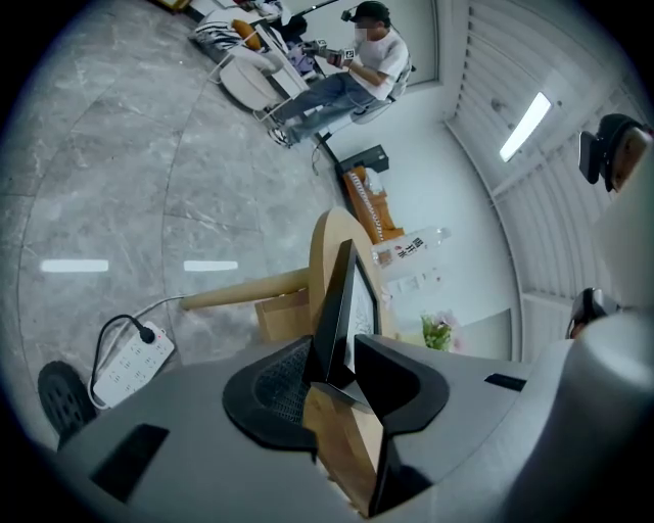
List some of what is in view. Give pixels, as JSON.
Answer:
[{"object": "white power strip", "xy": [132, 361]}]

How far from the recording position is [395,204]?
2751 millimetres

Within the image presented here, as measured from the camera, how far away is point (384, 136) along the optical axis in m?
2.59

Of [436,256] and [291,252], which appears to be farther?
[436,256]

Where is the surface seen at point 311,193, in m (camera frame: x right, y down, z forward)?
(-0.176, -0.610, 1.329)

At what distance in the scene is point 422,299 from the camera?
2.56m

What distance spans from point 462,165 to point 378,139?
177.3cm

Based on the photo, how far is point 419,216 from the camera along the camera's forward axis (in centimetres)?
258.3

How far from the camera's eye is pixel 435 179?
2.42 metres

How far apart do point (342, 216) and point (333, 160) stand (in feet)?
11.44

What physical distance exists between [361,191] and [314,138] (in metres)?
1.21

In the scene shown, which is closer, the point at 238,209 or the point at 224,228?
the point at 224,228

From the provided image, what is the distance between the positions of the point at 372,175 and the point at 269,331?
9.991 ft

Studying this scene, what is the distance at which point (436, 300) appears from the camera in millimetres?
2453

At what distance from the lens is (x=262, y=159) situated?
80.6 cm

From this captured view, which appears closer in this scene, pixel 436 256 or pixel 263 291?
pixel 263 291

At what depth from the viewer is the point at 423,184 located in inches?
99.18

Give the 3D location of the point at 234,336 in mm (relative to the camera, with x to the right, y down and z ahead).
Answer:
(-303, 240, 413)
